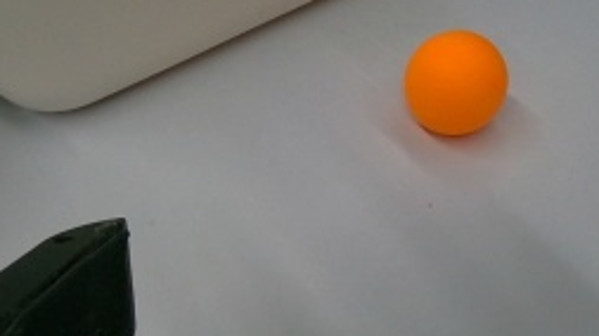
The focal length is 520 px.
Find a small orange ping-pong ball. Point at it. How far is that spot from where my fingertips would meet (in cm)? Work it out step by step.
Where the fingertips would meet: at (371, 226), depth ≈ 11.2 cm
Small orange ping-pong ball: at (458, 72), depth ≈ 19.0 cm
Ahead = object depth - fingertip depth = 19.0 - 11.2 = 7.8 cm
Right of the fingertips ≈ 3.8 cm
Down from the fingertips ≈ -5.2 cm
Distance = √(ahead² + right² + down²) = √(7.8² + 3.8² + (-5.2)²) = 10.1 cm
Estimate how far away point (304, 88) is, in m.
0.237
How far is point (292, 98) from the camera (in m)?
0.234
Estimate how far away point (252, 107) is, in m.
0.232
